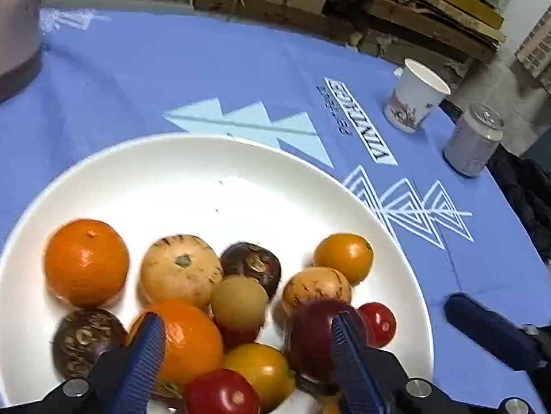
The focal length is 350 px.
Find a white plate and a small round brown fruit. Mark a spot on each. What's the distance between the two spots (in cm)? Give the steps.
White plate: at (219, 189), depth ≈ 25.9 cm
Small round brown fruit: at (245, 259), depth ≈ 20.3 cm
Difference in the image plane ≈ 5.1 cm
Depth difference = 25.9 - 20.3 = 5.6 cm
Total distance = sqrt(difference in the image plane^2 + depth difference^2) = sqrt(5.1^2 + 5.6^2) = 7.6 cm
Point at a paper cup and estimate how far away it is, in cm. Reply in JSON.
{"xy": [421, 90], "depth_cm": 39.0}
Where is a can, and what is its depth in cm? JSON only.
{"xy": [475, 137], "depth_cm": 37.7}
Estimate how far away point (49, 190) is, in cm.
18.5
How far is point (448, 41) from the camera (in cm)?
116.2
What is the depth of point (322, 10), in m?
1.172
